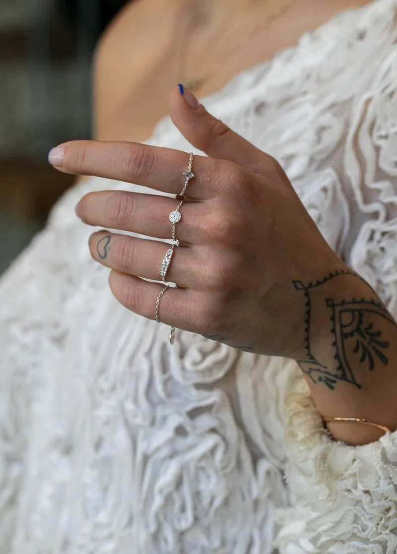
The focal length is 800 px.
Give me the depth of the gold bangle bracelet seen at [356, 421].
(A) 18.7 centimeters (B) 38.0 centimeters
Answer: (B) 38.0 centimeters
